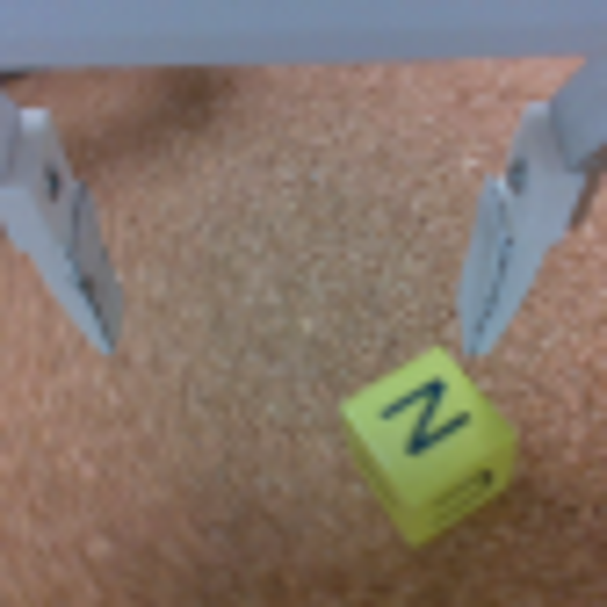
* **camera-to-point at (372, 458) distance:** 21 cm
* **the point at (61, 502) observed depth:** 24 cm
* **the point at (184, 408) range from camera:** 26 cm
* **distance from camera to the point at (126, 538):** 24 cm
